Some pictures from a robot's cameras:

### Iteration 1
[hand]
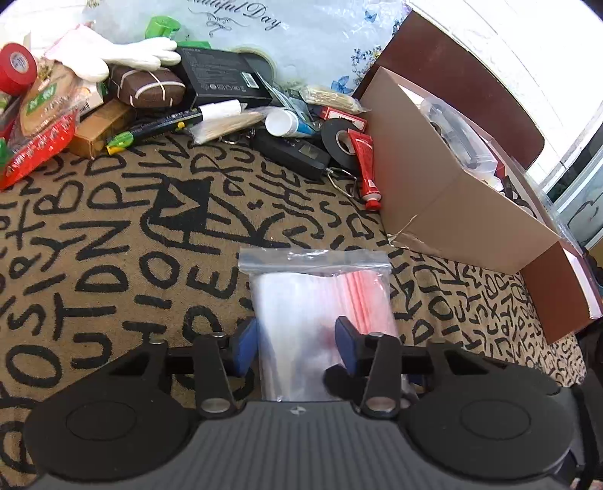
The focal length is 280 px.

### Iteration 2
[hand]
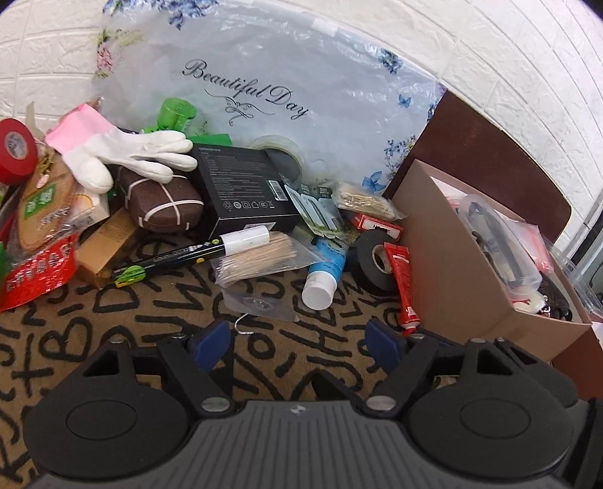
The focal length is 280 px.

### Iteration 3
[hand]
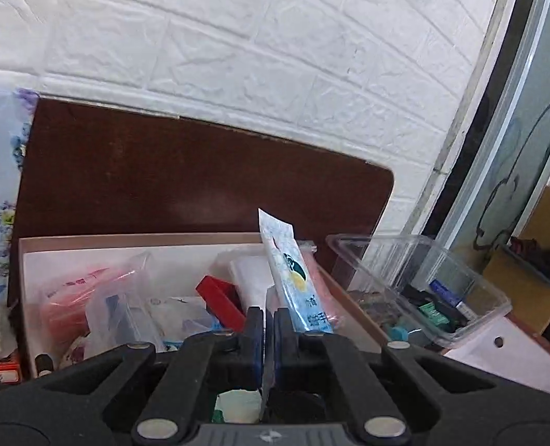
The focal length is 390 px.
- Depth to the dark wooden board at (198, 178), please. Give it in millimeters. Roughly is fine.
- 367 millimetres
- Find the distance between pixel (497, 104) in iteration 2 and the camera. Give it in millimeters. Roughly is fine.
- 326 millimetres
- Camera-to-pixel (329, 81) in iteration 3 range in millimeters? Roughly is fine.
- 452 millimetres
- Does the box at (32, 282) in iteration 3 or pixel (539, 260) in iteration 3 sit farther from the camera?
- pixel (539, 260) in iteration 3
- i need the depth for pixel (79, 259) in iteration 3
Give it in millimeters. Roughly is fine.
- 315 millimetres
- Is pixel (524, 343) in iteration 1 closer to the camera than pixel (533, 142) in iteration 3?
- yes
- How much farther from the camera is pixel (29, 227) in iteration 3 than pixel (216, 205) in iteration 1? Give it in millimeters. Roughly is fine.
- 70 millimetres
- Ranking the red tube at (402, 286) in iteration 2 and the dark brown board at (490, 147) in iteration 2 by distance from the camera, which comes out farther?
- the dark brown board
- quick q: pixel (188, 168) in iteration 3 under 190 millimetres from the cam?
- no
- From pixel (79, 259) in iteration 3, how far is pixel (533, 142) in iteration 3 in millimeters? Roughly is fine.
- 1273 millimetres
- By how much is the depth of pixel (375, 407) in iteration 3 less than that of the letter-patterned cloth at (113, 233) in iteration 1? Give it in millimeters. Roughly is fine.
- 101 millimetres
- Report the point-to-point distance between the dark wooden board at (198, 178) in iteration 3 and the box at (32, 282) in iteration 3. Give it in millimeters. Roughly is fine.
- 184 millimetres
